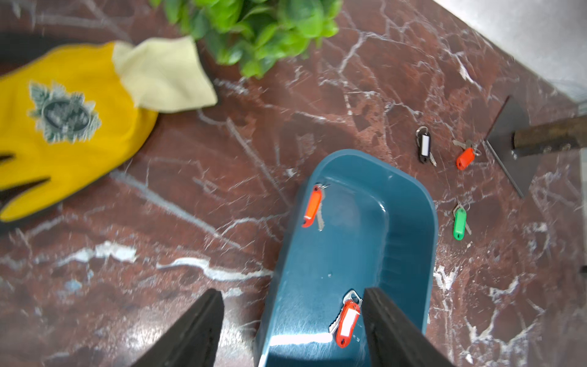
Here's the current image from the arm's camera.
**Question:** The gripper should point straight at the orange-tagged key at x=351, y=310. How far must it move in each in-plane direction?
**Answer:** Right: 0.071 m; down: 0.152 m

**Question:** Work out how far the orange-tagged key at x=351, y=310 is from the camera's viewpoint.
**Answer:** Around 0.247 m

